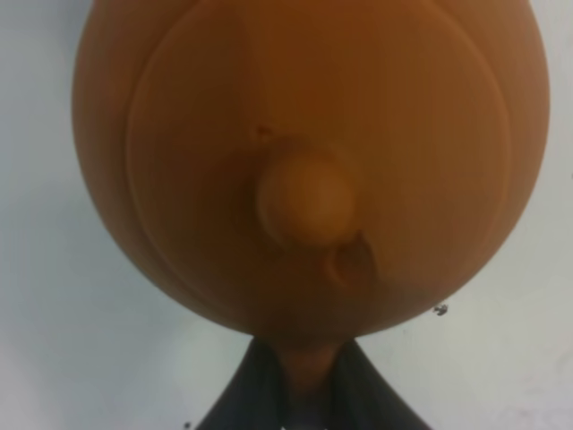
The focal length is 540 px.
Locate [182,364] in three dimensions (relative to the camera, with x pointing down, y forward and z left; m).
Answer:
(0.063, 0.228, 0.043)

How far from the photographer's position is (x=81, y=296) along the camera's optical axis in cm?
22.6

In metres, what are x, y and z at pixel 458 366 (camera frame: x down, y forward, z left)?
(0.062, 0.221, -0.070)

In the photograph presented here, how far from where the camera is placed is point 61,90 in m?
0.213

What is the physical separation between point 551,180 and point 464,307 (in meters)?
0.058

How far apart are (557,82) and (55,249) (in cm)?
20.5

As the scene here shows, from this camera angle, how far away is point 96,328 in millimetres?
228

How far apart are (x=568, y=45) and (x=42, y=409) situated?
10.10 inches

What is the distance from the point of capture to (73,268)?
22.4 centimetres

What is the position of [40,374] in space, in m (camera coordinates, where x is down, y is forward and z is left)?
(0.069, 0.233, 0.104)

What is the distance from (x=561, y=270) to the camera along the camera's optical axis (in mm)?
212

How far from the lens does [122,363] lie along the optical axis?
0.231 m

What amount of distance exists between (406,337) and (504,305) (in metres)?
0.040

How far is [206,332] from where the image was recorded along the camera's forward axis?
22.4 cm

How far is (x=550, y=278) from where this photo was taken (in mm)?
213

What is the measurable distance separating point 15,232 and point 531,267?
205 millimetres

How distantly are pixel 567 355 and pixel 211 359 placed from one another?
0.464 ft

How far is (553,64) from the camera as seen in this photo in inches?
7.93
